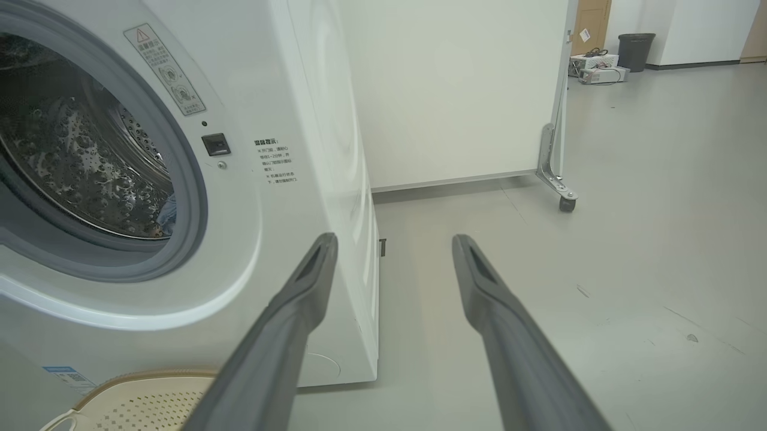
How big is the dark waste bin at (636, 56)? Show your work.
Actual span ≈ 27.9 cm
Endpoints: (636, 71), (637, 33)
Apparent span = √((637 − 636)² + (71 − 33)²) = 38 px
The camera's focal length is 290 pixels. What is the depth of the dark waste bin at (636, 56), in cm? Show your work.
Distance from the camera = focal length × actual span / apparent span = 290 × 27.9 / 38 = 212.9 cm
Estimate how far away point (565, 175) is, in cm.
109.8
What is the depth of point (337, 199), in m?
0.37
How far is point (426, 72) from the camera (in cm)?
83.4
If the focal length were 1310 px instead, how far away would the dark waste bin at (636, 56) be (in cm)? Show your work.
Distance from the camera = focal length × actual span / apparent span = 1310 × 27.9 / 38 = 961.8 cm
